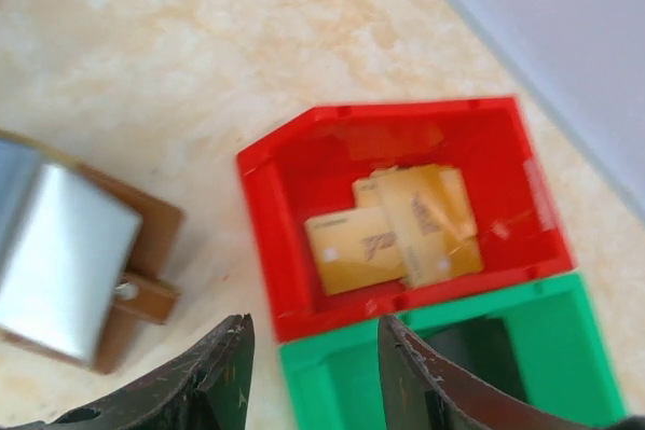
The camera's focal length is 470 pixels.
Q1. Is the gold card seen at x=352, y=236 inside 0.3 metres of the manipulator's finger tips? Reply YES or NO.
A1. YES

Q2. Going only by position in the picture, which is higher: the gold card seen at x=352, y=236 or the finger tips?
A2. the gold card seen at x=352, y=236

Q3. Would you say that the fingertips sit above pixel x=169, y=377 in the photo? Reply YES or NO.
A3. YES

